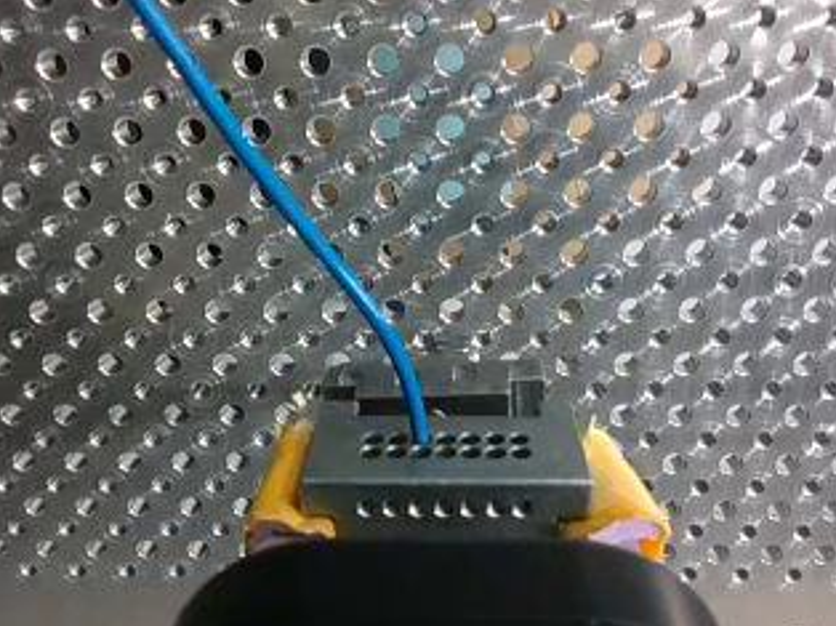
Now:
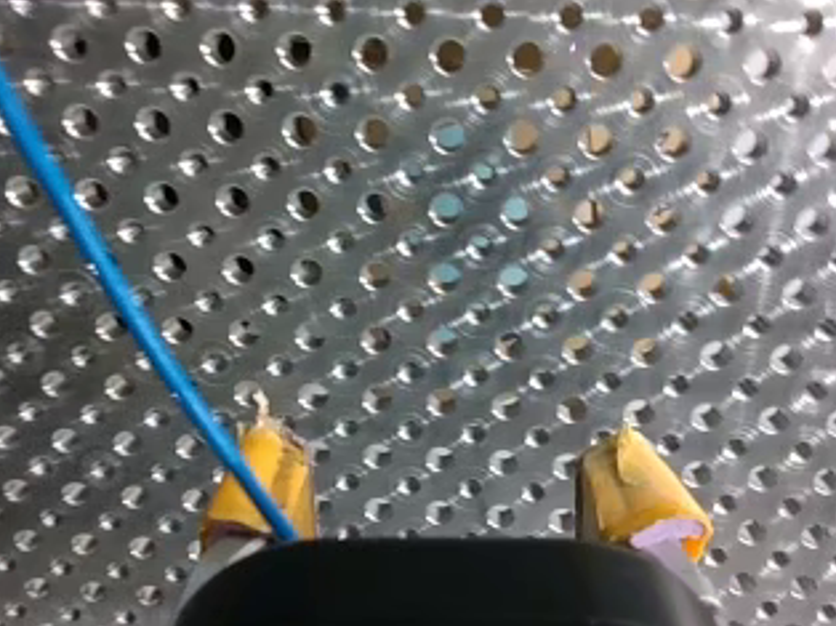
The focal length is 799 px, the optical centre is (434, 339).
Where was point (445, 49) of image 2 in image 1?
out of view
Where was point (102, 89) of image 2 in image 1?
out of view
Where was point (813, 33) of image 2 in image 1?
out of view
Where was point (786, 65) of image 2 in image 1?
out of view
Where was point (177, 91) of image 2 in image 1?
out of view
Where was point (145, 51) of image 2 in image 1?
out of view
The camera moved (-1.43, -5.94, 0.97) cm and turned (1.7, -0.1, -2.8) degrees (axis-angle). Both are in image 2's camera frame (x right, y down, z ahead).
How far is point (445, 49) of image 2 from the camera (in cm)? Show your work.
Same point in image 1: out of view, so can't triangulate
Depth ≈ 20.9 cm
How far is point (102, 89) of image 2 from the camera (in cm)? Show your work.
Same point in image 1: out of view, so can't triangulate
Depth ≈ 21.8 cm
